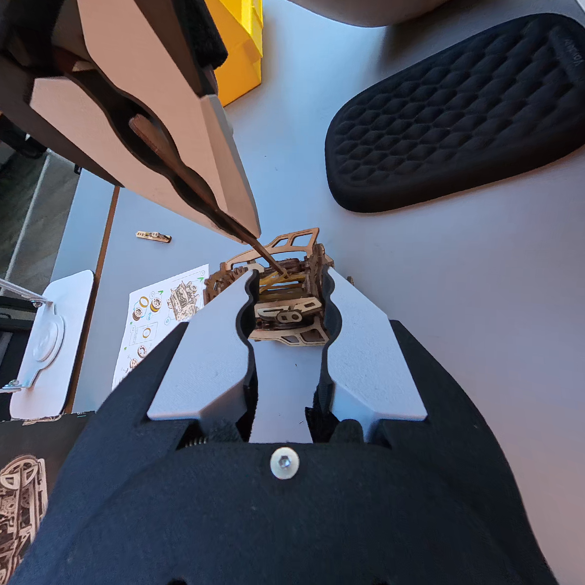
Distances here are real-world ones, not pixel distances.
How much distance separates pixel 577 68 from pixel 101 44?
262 millimetres

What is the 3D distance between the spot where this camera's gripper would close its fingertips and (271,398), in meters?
0.118

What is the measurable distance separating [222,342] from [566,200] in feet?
0.729

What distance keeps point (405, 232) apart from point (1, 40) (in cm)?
22.4

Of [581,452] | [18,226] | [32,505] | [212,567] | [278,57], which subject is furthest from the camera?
[18,226]

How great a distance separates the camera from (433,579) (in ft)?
0.122

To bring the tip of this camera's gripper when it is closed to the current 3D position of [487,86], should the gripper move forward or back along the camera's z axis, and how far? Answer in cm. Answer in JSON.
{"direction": "forward", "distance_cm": 2.6}

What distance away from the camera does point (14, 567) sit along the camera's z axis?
0.215 m

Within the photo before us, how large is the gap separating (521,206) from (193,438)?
227mm

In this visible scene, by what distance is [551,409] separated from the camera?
0.134 m

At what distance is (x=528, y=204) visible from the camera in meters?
0.163

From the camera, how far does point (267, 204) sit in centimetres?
27.1

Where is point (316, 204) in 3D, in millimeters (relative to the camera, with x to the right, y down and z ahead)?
(23, -87, 241)

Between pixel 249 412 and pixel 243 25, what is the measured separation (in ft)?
1.400

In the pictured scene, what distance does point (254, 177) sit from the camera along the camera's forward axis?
292 millimetres

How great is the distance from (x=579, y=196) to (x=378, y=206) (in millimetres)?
119

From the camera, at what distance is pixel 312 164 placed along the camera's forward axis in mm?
257

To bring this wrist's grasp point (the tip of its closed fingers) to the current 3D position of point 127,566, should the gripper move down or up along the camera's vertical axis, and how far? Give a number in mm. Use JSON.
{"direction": "down", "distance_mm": 57}

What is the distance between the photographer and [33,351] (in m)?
0.405

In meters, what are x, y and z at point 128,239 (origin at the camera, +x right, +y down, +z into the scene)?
(-0.255, -0.083, 0.382)

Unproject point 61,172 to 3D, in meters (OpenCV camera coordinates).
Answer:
(-2.896, -1.504, 3.071)

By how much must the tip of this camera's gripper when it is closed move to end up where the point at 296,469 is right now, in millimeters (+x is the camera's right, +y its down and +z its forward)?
(1, 51, -102)

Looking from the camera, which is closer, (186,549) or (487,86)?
(186,549)

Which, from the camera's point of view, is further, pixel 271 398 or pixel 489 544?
pixel 271 398

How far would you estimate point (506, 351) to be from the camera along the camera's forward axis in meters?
0.148

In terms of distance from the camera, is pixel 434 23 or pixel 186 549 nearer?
pixel 186 549

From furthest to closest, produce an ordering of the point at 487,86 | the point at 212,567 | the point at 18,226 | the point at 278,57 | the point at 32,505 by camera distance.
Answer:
the point at 18,226 > the point at 278,57 > the point at 32,505 > the point at 487,86 > the point at 212,567
